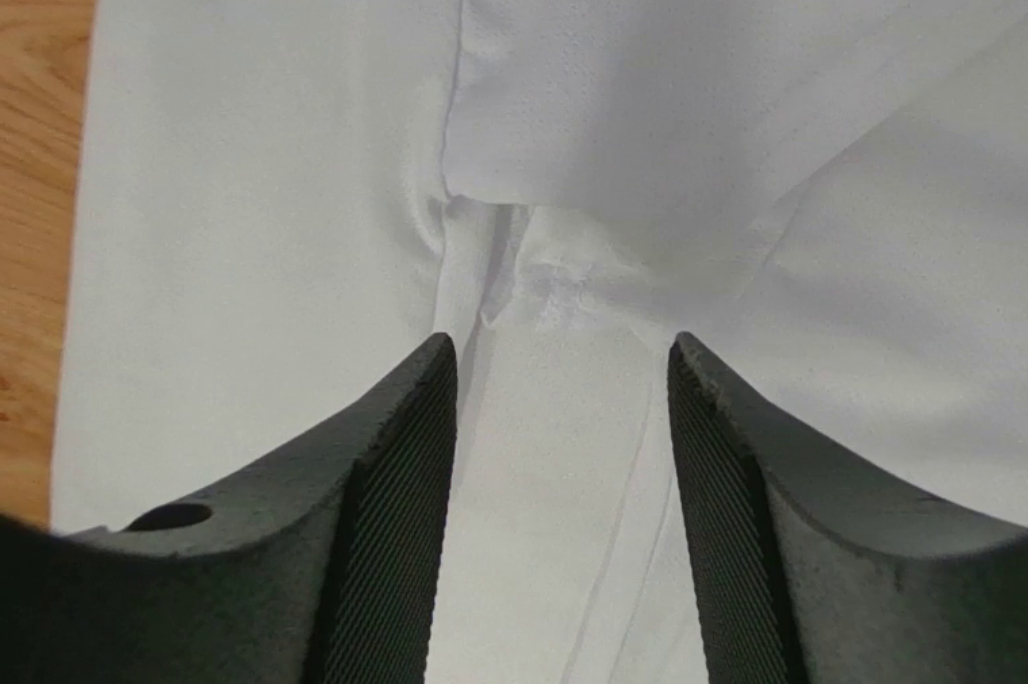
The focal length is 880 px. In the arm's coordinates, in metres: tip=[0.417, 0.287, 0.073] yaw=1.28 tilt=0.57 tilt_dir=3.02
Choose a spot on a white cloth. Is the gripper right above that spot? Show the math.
White cloth: pixel (732, 19)
Where the gripper would land: (596, 239)
Offset right in the image: about 0.028 m
Offset up in the image: about 0.049 m
Image right, in the arm's axes = (cos(yaw), sin(yaw)) = (cos(1.28), sin(1.28)) = (0.287, 0.958)
Image up, in the arm's axes = (-sin(yaw), cos(yaw)) = (-0.958, 0.287)
Move = offset right * image right + offset up * image up = 0.028 * (0.287, 0.958) + 0.049 * (-0.958, 0.287) = (-0.039, 0.041) m
Goal = tip + move = (0.417, 0.287) + (-0.039, 0.041) = (0.378, 0.328) m
Length of the move = sqrt((-0.039)^2 + 0.041^2) = 0.057 m
Lined up (within 0.02 m)? 0.057 >= 0.02, so no
